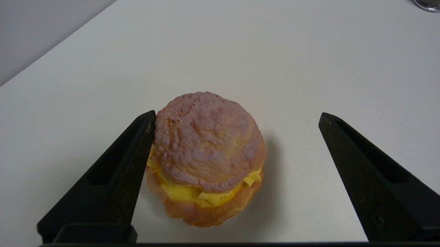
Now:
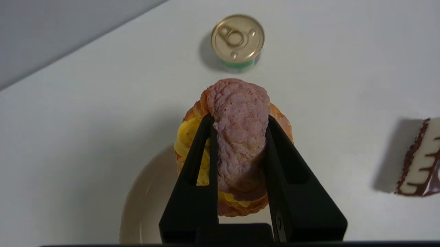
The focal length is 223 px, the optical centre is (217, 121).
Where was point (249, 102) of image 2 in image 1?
moved
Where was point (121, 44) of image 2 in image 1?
out of view
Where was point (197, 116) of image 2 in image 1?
moved
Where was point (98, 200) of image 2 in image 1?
out of view
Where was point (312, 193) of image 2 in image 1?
on the gripper
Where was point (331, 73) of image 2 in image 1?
out of view
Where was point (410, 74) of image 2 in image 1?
out of view
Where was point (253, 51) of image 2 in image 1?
out of view
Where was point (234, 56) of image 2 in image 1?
out of view
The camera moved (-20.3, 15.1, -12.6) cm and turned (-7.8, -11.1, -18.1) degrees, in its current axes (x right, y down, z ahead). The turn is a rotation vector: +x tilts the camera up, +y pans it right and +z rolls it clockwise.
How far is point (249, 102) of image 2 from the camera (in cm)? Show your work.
Same point in image 1: it moved, so can't triangulate
Estimated depth ≈ 10.9 cm
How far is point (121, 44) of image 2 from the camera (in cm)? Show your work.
Same point in image 1: out of view, so can't triangulate
Estimated depth ≈ 34.4 cm
